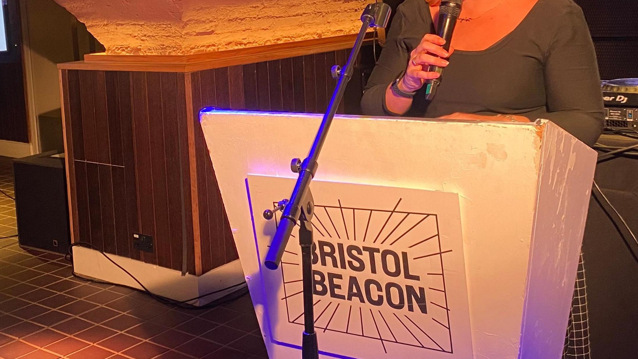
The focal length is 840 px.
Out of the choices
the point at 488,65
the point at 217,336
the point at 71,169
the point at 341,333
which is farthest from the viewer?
the point at 71,169

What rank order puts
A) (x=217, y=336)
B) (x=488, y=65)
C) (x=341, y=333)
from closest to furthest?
(x=341, y=333)
(x=488, y=65)
(x=217, y=336)

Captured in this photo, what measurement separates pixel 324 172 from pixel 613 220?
4.02ft

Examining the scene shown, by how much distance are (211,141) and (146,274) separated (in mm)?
2840

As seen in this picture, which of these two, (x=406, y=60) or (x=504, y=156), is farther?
(x=406, y=60)

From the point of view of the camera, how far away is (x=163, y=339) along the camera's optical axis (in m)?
3.57

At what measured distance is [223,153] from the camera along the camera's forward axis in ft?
4.68

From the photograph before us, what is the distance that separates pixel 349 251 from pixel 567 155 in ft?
1.18

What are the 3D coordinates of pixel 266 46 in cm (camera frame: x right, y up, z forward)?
(-28, 72, 448)

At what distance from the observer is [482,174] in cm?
121

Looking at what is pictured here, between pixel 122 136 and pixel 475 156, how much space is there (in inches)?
123

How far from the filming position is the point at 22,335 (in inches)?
142

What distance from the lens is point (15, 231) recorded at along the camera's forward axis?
5242 millimetres

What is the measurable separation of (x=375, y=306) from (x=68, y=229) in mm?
3572

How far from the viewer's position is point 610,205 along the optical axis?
2.29m

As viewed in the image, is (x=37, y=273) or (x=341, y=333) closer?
(x=341, y=333)

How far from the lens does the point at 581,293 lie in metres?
1.82

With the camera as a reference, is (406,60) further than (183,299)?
No

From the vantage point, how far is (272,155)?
137 cm

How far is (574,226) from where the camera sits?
1406mm

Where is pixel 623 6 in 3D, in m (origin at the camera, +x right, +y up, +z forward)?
(1.84, 1.06, 5.30)

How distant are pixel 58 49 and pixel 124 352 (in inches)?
176

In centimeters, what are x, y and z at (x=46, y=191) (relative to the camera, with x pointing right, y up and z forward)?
(-155, -7, 465)
